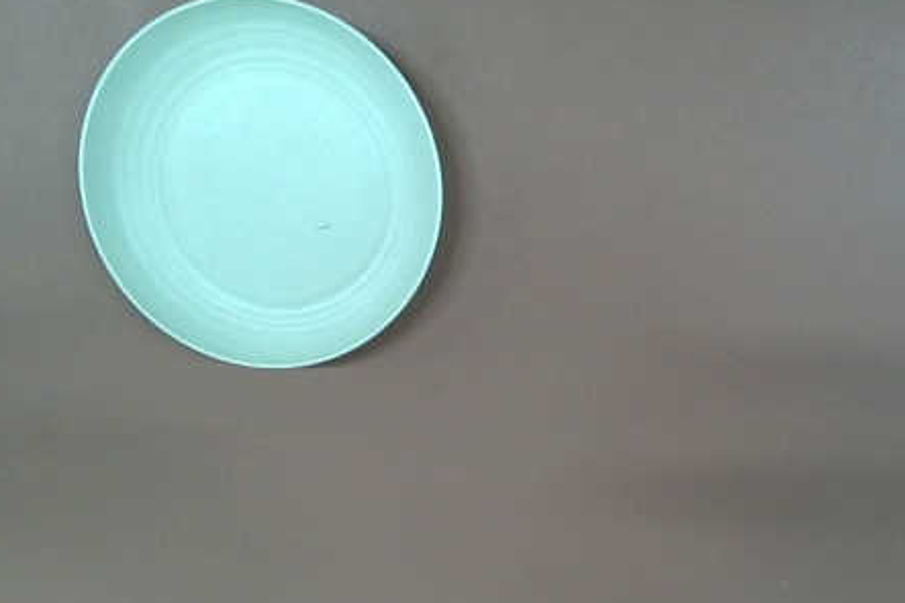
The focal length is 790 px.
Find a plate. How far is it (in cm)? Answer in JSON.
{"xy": [262, 170], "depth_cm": 50.3}
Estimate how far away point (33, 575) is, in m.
0.584
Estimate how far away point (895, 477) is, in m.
0.537
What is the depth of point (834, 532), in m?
0.549
